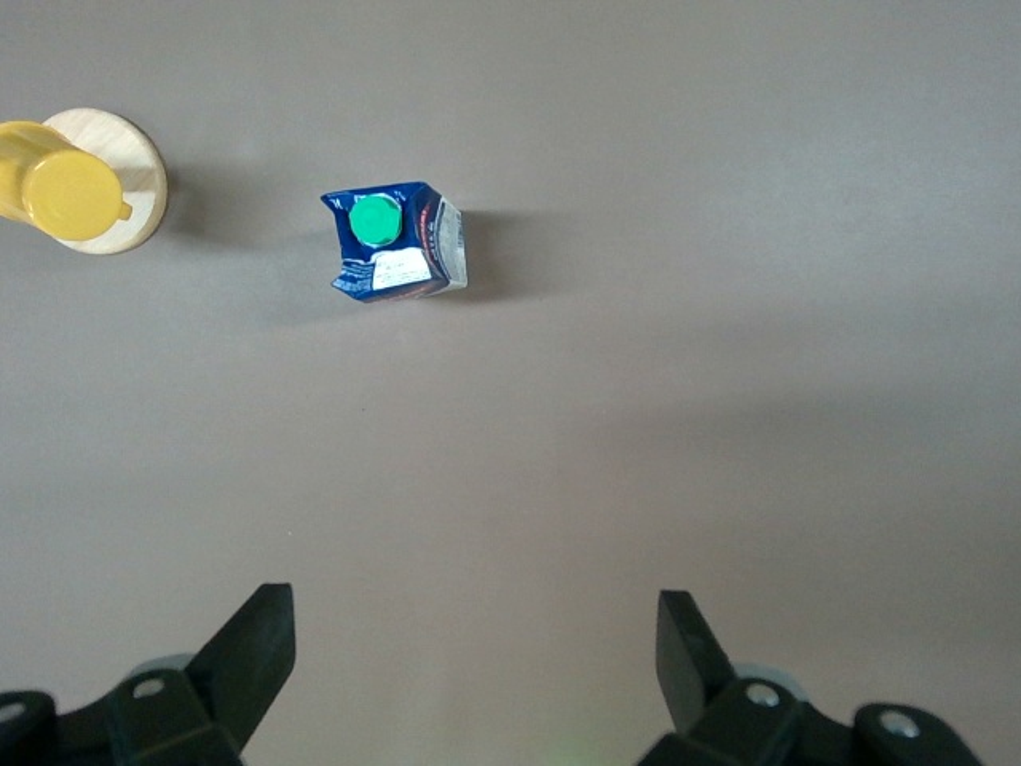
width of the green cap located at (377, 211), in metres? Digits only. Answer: 0.034
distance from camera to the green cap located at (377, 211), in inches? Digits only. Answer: 15.5
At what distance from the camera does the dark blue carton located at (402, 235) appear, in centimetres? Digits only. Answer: 39.9
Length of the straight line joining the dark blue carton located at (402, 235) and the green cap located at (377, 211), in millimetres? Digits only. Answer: 22
